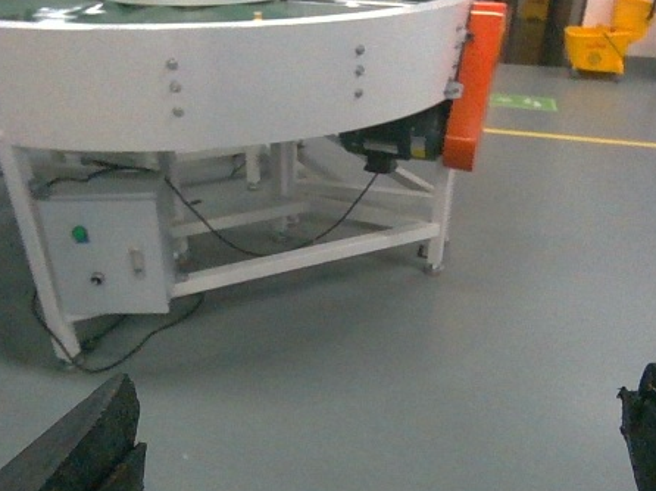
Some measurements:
Input: Let me know the depth of pixel 422,124.
Output: About 1.58 meters
Input: So how far away from us is pixel 58,256 in this picture?
Output: About 1.36 meters
Input: Find the depth of pixel 333,84.
Output: About 1.26 meters
Input: distance from pixel 175,322 to pixel 94,205?
Output: About 0.50 meters
Input: From where this photo was taken, how far away is pixel 194,71?
Output: About 1.15 meters
Input: If I'm looking through this camera, how far away is pixel 175,312?
Output: About 1.75 meters
